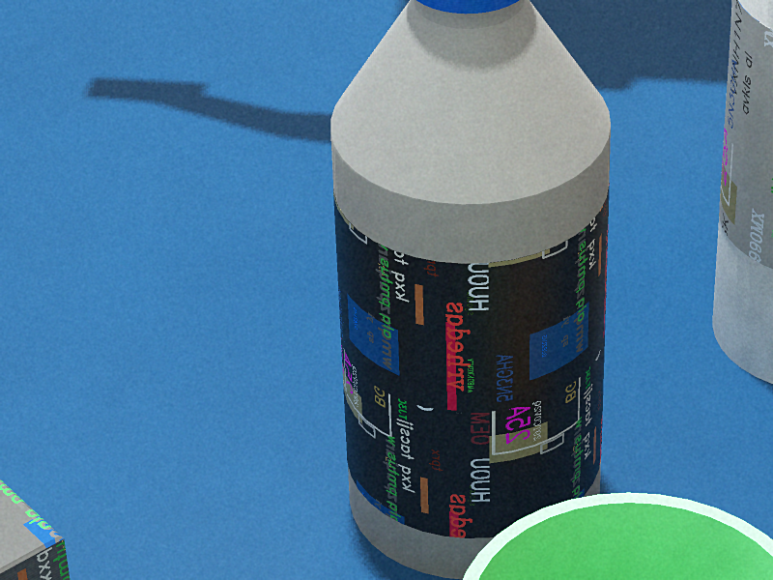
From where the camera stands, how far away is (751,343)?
28.69 inches

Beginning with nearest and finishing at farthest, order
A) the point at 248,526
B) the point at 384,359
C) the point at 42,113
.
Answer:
the point at 384,359
the point at 248,526
the point at 42,113

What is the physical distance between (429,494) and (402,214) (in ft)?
0.286

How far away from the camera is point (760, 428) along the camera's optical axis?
71.6 cm

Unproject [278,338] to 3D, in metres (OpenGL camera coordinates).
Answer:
(-0.032, -0.014, -0.754)

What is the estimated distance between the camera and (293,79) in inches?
33.96

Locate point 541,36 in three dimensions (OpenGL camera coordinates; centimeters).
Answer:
(3.6, 5.9, -60.4)

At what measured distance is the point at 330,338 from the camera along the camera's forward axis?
753mm

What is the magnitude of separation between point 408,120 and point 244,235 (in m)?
0.202

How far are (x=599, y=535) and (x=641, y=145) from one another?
0.313m

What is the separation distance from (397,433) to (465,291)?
53mm

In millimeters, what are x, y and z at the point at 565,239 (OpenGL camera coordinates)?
(43, 12, -614)

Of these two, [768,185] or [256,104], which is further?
[256,104]

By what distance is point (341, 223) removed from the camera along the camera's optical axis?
0.629 meters

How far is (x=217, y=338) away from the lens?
755 millimetres

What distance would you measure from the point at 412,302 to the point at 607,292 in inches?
6.23

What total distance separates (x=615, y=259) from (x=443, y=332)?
6.60 inches

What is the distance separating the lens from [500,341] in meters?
0.624

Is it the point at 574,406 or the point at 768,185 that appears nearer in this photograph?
the point at 574,406

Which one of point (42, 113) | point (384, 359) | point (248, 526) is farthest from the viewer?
point (42, 113)

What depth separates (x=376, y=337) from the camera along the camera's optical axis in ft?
2.084

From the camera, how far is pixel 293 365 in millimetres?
744

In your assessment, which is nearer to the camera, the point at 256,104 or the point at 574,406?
the point at 574,406
